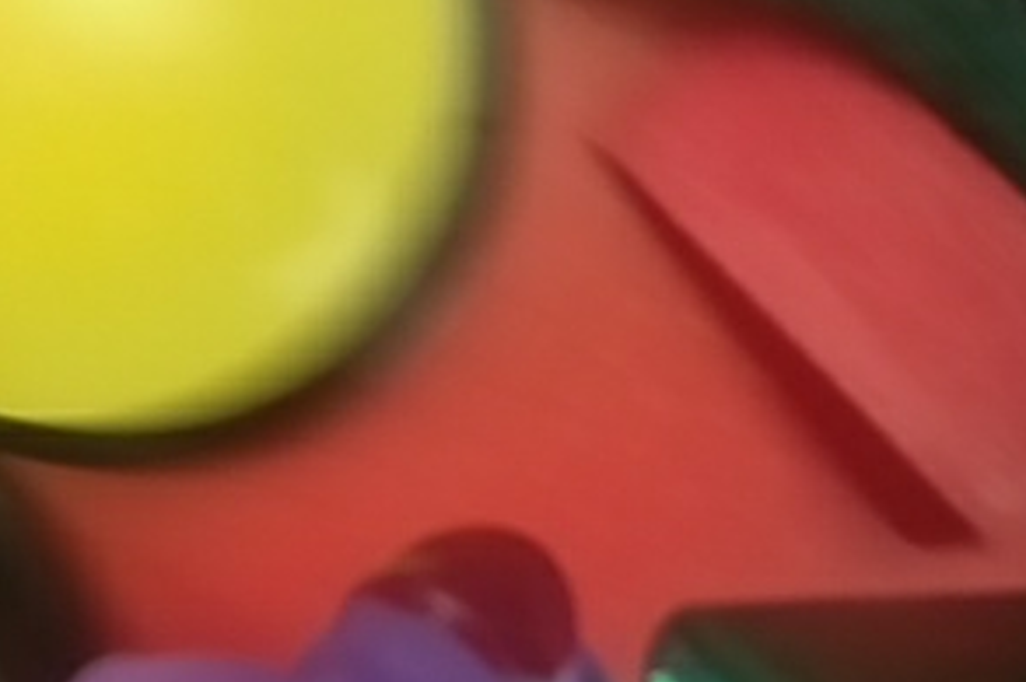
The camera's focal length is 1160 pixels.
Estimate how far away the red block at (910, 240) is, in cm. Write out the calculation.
True size: about 3.1 cm
Edges: (778, 373), (986, 165)
Apparent size = sqrt((986 - 778)^2 + (373 - 165)^2) = 294 px
Distance = focal length * true size / apparent size = 1160 * 3.1 / 294 = 12.2 cm
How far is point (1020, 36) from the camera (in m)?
0.114
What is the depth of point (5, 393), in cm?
10.3
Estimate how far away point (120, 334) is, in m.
0.102
